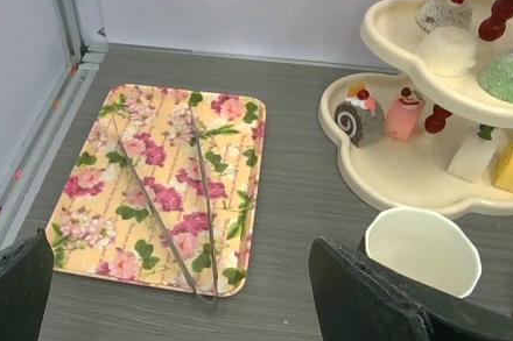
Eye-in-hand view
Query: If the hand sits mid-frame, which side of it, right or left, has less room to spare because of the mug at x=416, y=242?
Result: right
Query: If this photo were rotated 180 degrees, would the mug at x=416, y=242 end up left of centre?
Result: yes
